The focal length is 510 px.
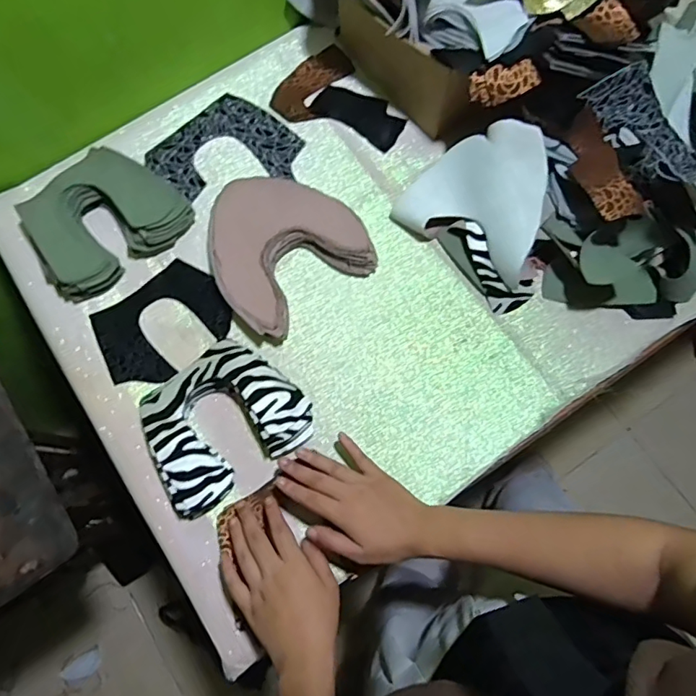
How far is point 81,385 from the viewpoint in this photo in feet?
1.834

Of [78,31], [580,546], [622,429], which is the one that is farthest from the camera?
[622,429]

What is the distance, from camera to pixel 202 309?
595 millimetres

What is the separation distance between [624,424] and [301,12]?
1141 mm

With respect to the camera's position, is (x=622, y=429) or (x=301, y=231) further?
(x=622, y=429)

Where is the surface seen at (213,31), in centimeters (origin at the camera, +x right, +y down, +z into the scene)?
(-15.9, -37.3, 60.3)

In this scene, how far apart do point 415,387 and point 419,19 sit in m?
0.399

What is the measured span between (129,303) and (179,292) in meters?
0.058

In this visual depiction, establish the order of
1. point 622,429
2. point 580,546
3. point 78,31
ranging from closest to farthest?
point 580,546 → point 78,31 → point 622,429

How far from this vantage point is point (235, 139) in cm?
64.5

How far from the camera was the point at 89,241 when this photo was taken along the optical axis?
598 mm

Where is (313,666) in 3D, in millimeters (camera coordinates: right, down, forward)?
(-28, 256, 411)

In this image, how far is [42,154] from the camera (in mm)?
606

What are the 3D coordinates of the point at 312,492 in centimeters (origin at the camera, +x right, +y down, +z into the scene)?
(-3.4, 13.8, 48.9)

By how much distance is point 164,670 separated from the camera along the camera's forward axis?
1145 millimetres

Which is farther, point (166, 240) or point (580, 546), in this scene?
point (166, 240)

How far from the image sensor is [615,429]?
4.171 feet

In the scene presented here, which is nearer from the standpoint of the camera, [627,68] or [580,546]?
[580,546]

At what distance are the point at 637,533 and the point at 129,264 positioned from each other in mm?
572

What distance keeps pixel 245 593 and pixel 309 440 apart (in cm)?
16.0

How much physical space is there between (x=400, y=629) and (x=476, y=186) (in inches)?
19.88

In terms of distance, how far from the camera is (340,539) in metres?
0.481

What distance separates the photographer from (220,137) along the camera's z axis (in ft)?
2.122
